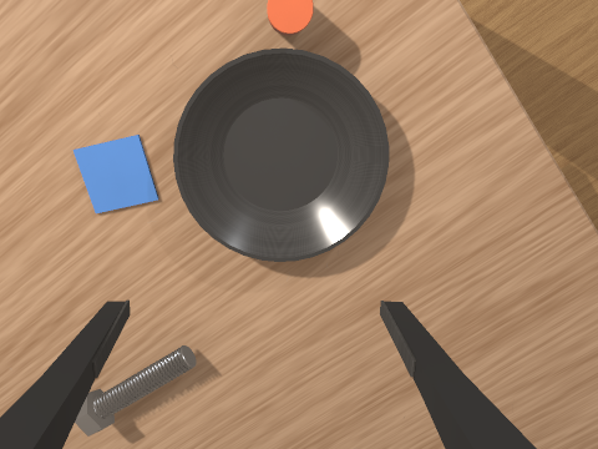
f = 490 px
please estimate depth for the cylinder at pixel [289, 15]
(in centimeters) 29.4 centimeters.
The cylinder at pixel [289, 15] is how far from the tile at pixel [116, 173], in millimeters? 165 millimeters.
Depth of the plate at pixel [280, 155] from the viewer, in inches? 13.9 inches.
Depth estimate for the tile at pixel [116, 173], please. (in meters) 0.353 meters.
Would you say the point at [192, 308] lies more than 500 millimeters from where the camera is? No.
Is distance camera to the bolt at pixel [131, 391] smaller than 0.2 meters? No.
